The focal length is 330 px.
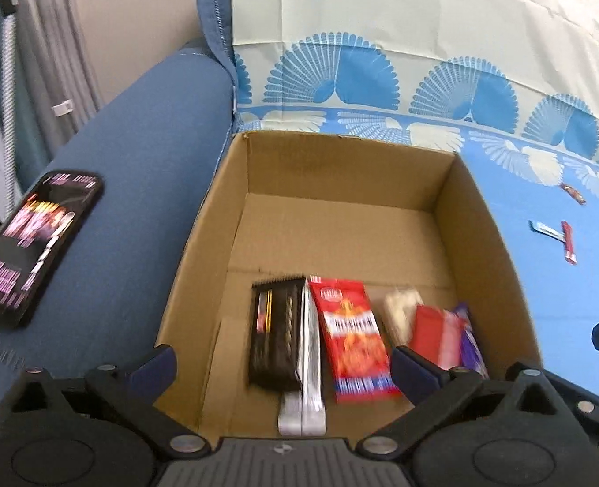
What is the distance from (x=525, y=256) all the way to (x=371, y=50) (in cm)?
46.5

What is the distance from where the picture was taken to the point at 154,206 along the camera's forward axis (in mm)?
298

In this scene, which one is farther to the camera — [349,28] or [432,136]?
[432,136]

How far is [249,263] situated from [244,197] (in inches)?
3.98

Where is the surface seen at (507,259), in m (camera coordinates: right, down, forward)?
(0.192, 0.011, 0.258)

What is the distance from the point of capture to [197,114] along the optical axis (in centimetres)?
43.3

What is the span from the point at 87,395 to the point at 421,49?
71.1 cm

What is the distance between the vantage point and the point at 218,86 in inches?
20.54

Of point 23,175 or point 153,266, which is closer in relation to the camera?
point 153,266

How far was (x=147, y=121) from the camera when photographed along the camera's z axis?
0.363 meters

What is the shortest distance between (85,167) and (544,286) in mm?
618

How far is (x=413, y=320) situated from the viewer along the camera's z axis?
0.289 meters

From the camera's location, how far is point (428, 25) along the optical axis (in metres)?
0.511

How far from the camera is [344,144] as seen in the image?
1.258 ft

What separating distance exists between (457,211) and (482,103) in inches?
16.31

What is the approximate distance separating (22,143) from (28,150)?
2.6cm

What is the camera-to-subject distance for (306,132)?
381 mm

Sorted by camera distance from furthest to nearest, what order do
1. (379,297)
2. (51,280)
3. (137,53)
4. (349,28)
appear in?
(137,53), (349,28), (379,297), (51,280)

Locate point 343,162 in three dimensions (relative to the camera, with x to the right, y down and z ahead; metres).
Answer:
(0.055, -0.102, 0.402)

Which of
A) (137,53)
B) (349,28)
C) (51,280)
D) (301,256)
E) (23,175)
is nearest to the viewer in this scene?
(51,280)

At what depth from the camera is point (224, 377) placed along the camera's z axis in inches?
10.90

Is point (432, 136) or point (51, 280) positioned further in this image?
point (432, 136)

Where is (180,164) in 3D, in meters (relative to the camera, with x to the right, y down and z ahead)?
(-0.137, -0.094, 0.357)
